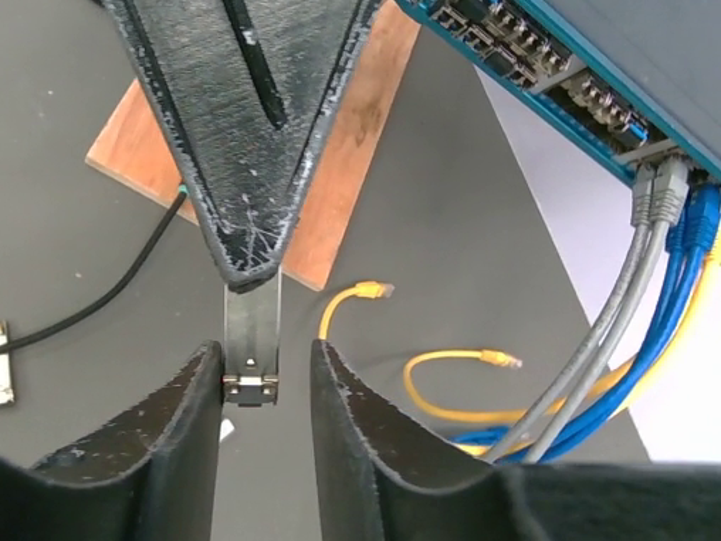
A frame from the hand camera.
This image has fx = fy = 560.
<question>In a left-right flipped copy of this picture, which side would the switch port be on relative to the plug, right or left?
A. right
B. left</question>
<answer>B.</answer>
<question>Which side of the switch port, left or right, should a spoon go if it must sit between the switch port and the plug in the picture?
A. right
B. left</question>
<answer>B.</answer>
